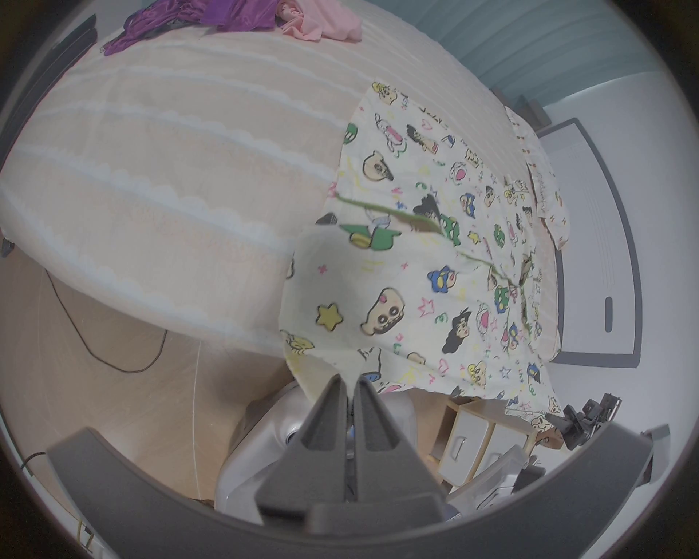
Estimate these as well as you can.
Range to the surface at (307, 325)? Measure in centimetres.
14.5 centimetres
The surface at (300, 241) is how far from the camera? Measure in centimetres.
14.0 centimetres
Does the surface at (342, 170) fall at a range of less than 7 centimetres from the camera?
no
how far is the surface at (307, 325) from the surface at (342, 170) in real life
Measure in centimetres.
14.5 centimetres
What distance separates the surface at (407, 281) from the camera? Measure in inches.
6.8 inches
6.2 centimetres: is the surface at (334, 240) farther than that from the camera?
yes
